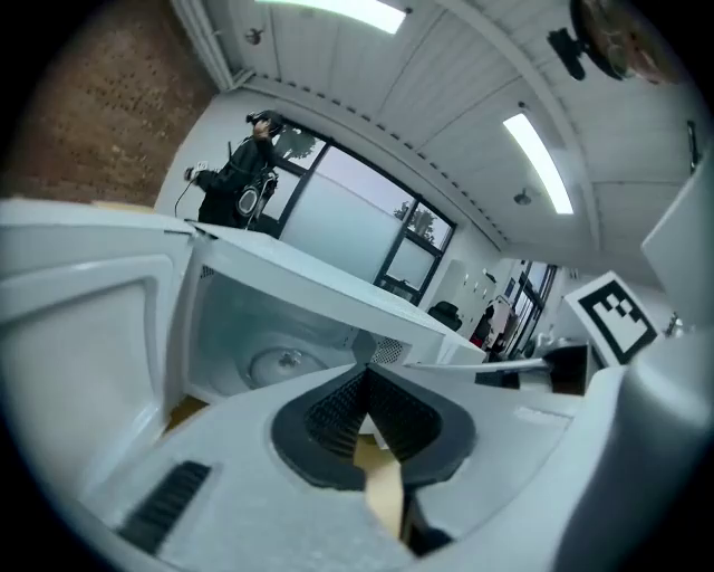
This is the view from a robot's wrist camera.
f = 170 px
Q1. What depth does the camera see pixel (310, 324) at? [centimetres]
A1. 41.6 centimetres

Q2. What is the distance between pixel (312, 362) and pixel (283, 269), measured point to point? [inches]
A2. 10.6 inches

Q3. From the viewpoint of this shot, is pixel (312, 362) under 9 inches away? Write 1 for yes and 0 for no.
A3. 0

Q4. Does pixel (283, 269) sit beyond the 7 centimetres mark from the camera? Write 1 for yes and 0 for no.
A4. 1

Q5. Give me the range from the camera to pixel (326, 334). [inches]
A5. 16.8 inches

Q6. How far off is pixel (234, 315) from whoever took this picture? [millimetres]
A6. 303 millimetres

